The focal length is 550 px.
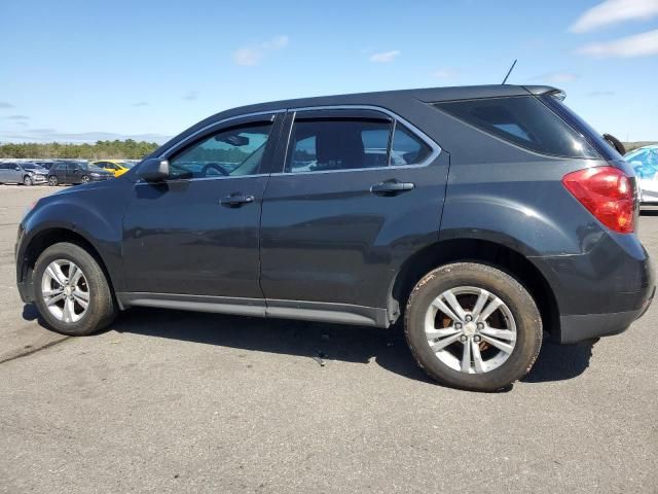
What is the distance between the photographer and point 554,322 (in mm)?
3262

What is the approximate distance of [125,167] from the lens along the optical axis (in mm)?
34312

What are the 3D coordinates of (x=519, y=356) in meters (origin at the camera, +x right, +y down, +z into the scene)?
(1.12, 0.65, 3.23)

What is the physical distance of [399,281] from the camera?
138 inches

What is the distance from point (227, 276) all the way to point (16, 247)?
83.3 inches

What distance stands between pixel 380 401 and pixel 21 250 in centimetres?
335

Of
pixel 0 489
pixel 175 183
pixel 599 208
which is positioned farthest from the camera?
pixel 175 183

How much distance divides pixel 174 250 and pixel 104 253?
26.5 inches

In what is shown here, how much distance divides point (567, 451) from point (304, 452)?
1274 millimetres

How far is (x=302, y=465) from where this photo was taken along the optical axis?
101 inches

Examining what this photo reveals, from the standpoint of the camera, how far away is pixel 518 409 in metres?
3.12

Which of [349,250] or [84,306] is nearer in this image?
[349,250]

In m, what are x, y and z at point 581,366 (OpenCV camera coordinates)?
(1.73, 0.82, 3.75)

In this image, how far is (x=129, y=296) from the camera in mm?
4270

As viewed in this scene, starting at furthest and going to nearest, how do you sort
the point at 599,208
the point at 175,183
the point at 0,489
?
the point at 175,183 > the point at 599,208 > the point at 0,489

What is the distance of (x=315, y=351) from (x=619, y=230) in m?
2.21

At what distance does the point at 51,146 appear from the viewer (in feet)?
255

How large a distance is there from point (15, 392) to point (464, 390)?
9.14 ft

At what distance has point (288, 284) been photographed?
145 inches

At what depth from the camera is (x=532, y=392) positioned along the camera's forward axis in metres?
3.35

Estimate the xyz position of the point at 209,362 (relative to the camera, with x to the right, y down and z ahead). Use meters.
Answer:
(-0.85, 0.82, 3.89)

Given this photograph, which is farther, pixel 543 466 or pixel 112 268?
pixel 112 268

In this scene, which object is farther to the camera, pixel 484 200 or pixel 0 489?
pixel 484 200
